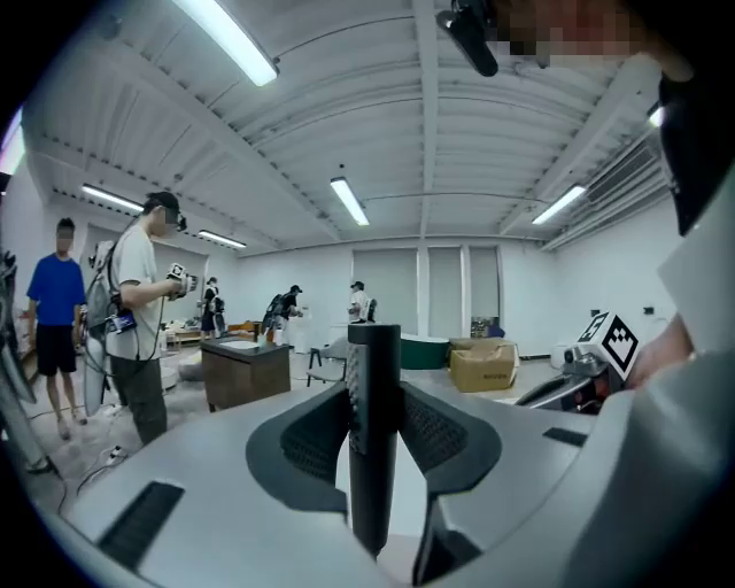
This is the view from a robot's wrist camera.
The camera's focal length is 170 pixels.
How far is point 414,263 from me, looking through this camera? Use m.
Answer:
Estimated at 4.016 m.
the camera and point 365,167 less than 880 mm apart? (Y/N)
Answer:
N
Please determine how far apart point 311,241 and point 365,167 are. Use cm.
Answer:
Estimated: 278.2 cm.
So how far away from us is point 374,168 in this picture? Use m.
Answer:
Estimated at 2.038 m.
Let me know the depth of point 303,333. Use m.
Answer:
Roughly 4.081 m from the viewpoint.
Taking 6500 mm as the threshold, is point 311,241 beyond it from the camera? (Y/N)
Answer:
N
